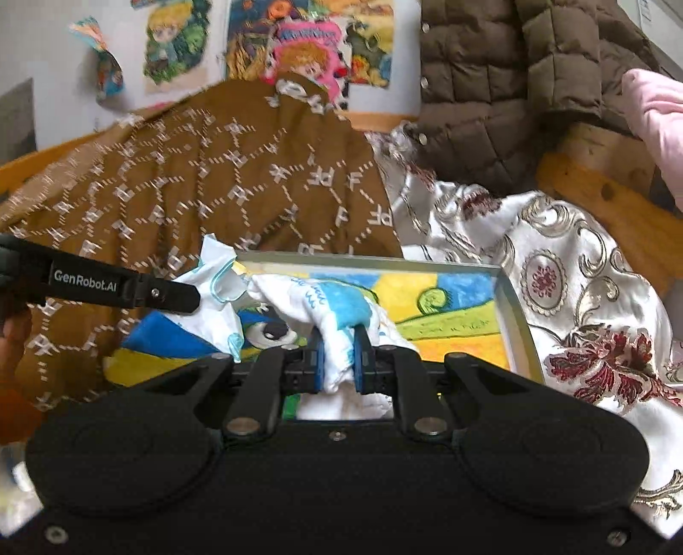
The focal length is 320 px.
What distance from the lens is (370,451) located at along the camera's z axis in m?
0.050

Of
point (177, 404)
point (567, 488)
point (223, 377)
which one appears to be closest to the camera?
point (567, 488)

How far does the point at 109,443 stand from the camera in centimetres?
4.0

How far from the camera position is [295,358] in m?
0.104

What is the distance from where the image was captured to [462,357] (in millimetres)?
92

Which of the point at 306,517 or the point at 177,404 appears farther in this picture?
the point at 177,404

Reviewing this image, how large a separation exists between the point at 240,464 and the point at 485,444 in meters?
0.043

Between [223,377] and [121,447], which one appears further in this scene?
[223,377]

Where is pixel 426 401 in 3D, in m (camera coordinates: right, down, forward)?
(0.018, 0.030, 0.067)

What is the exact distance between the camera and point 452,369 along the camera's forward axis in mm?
85

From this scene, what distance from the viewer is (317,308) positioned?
5.43 inches

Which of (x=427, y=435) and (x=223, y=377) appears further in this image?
(x=223, y=377)

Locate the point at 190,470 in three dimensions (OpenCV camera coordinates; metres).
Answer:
(-0.026, 0.033, 0.039)

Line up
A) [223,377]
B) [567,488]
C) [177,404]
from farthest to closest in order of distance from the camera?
[223,377] → [177,404] → [567,488]

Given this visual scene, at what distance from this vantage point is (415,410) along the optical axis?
0.063 metres

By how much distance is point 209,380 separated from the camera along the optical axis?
7.5 centimetres

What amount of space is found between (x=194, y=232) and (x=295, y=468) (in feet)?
1.363

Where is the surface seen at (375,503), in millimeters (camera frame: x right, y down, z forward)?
(4, 35, 38)

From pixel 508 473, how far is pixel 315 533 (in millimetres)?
32

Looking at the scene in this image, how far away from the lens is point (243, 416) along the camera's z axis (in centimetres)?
5.9

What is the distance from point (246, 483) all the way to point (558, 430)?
0.059m

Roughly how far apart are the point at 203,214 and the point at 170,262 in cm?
8.4

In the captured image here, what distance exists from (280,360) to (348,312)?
49mm
